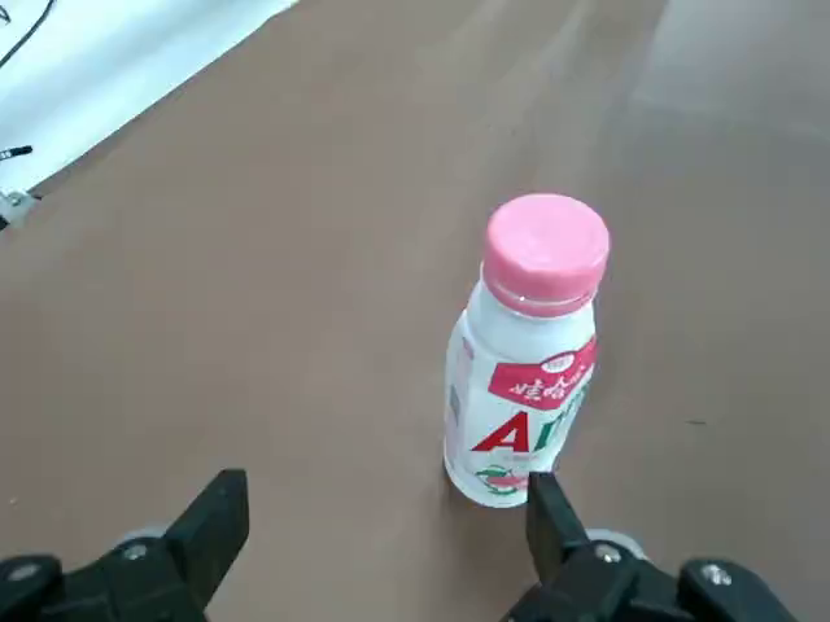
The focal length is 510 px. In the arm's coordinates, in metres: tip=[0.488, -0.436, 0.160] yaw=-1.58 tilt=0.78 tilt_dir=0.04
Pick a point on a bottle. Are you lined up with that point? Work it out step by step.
Bottle: at (518, 403)
Spot straight below the gripper: (419, 578)
Error right in the picture ~ 0.047 m
Error up in the picture ~ 0.041 m
Picture right, in the arm's axes = (cos(yaw), sin(yaw)) = (cos(-1.58), sin(-1.58)) = (-0.009, -1.000)
Picture up, in the arm's axes = (-sin(yaw), cos(yaw)) = (1.000, -0.009)
Move = error right * picture right + error up * picture up = 0.047 * (-0.009, -1.000) + 0.041 * (1.000, -0.009) = (0.041, -0.047) m
Goal = tip + move = (0.488, -0.436) + (0.041, -0.047) = (0.529, -0.483) m
Length of the move = sqrt(0.041**2 + (-0.047)**2) = 0.062 m
Lined up (within 0.02 m)? 0.062 >= 0.02, so no
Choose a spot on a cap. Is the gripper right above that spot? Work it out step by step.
Cap: at (545, 248)
Spot straight below the gripper: (419, 578)
Error right in the picture ~ 0.050 m
Error up in the picture ~ 0.060 m
Picture right, in the arm's axes = (cos(yaw), sin(yaw)) = (cos(-1.58), sin(-1.58)) = (-0.009, -1.000)
Picture up, in the arm's axes = (-sin(yaw), cos(yaw)) = (1.000, -0.009)
Move = error right * picture right + error up * picture up = 0.050 * (-0.009, -1.000) + 0.060 * (1.000, -0.009) = (0.060, -0.051) m
Goal = tip + move = (0.488, -0.436) + (0.060, -0.051) = (0.548, -0.487) m
Length of the move = sqrt(0.060**2 + (-0.051)**2) = 0.079 m
Lined up (within 0.02 m)? 0.079 >= 0.02, so no
